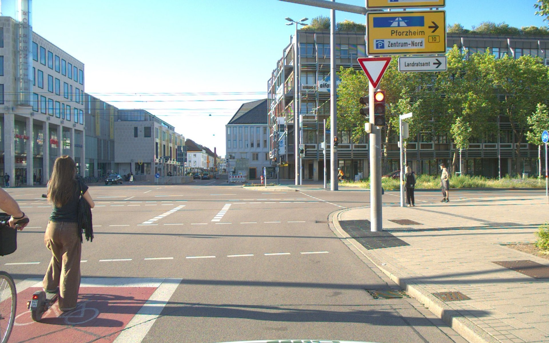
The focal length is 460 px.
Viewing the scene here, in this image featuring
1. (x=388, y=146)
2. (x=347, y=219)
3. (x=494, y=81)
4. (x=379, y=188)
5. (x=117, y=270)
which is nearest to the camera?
(x=117, y=270)

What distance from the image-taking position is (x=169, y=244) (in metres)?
9.29

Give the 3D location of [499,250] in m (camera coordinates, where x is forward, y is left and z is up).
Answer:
(8.07, -3.86, -1.36)

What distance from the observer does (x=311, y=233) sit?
10844mm

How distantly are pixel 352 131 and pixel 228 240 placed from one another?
192 ft

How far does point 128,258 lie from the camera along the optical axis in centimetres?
787

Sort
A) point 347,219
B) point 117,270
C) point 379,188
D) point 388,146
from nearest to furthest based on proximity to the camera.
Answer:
point 117,270, point 347,219, point 379,188, point 388,146

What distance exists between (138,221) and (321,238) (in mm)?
5868

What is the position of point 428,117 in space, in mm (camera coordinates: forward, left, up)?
(59454, -19277, 6240)

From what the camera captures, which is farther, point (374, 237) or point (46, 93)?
point (46, 93)

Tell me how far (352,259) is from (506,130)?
236 ft

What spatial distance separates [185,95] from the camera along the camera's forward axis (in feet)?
111

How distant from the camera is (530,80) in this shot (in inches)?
2260

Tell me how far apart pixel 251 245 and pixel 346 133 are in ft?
196

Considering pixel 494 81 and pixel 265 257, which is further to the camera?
pixel 494 81

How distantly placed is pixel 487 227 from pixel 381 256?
4588 millimetres

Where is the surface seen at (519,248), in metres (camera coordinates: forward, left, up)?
(8.40, -4.38, -1.38)

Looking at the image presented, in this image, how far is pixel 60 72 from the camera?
7560cm

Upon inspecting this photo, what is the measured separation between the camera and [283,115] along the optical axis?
69.5 metres

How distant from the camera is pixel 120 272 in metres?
6.78

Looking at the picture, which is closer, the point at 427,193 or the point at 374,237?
the point at 374,237

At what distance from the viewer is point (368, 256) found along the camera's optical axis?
27.3ft

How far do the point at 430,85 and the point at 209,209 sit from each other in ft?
189
